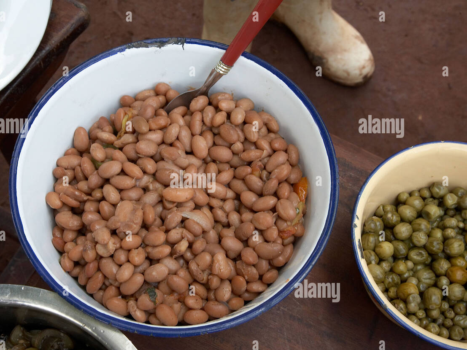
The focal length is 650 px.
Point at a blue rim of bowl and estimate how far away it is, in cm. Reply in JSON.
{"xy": [184, 328], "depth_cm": 39.8}
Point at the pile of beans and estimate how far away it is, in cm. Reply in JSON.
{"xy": [177, 223], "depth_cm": 44.3}
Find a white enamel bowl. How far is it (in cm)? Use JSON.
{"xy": [104, 100], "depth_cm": 48.9}
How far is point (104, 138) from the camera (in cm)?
47.0
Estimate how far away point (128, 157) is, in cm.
46.7
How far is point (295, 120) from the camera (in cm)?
46.6
